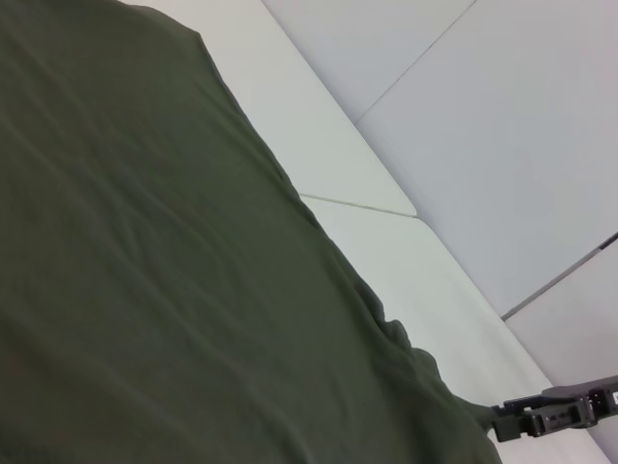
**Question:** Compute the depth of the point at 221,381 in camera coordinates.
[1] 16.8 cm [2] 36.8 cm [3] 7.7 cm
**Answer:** 2

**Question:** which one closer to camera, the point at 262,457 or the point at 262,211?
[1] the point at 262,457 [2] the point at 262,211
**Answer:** 1

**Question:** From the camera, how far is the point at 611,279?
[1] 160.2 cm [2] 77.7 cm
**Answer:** 2

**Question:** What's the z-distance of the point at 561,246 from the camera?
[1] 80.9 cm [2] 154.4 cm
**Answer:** 1

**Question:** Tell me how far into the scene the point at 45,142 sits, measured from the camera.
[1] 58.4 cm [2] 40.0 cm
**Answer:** 2

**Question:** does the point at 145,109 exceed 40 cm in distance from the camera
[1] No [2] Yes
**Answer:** 2

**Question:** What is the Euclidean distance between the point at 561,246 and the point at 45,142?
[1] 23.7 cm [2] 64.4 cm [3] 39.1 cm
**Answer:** 2

